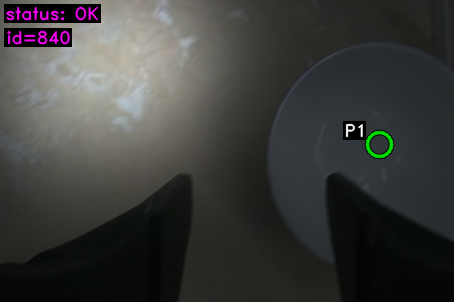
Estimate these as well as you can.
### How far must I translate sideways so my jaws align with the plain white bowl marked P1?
right by 7.0 centimeters

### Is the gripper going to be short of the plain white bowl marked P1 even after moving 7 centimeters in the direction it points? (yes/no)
no

